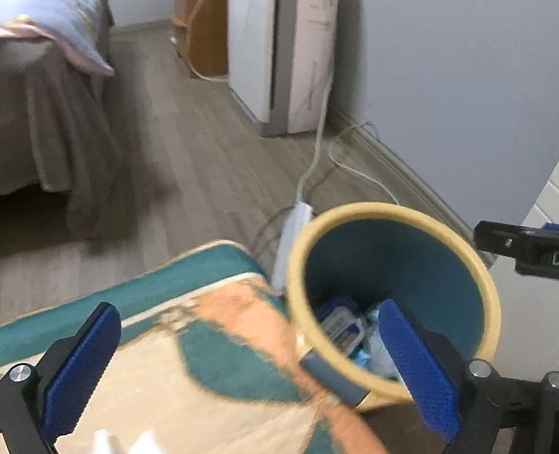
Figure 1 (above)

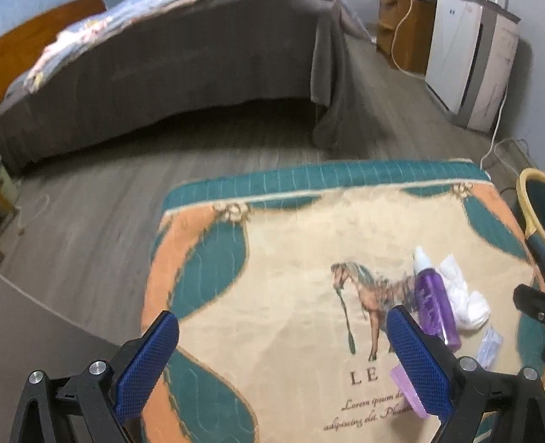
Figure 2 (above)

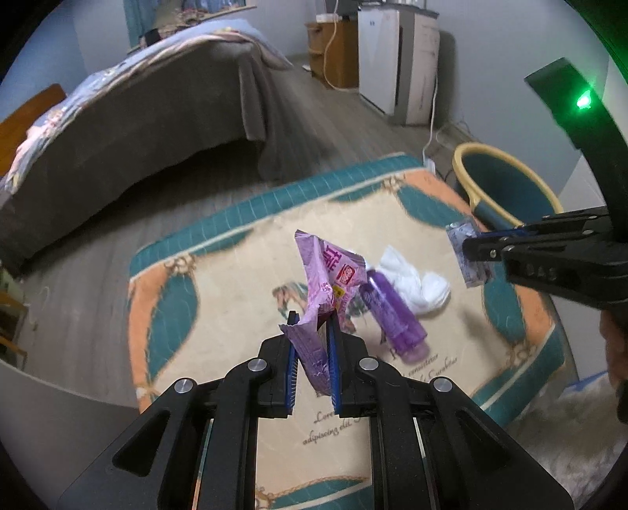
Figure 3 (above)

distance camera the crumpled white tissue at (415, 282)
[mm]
~250 millimeters
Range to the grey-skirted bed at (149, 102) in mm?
~470 millimeters
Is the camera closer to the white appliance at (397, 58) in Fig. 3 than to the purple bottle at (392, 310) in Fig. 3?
no
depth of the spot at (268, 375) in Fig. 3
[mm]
~70 millimeters
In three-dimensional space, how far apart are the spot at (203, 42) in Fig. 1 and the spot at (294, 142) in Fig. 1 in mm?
~750 millimeters
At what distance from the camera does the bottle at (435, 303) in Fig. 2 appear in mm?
~196 millimeters
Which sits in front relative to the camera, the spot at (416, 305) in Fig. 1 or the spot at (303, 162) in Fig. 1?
the spot at (416, 305) in Fig. 1
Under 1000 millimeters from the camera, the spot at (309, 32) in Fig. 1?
yes
